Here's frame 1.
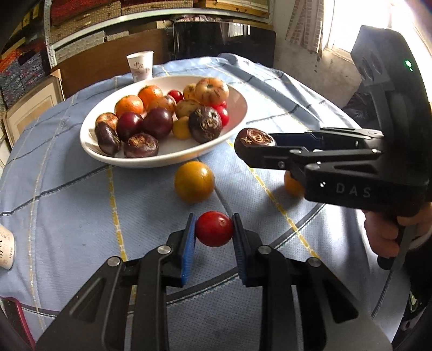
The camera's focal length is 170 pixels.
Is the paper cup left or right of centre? Left.
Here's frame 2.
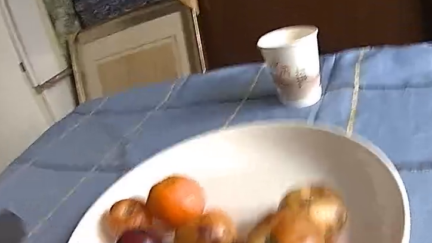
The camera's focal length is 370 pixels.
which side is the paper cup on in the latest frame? Right.
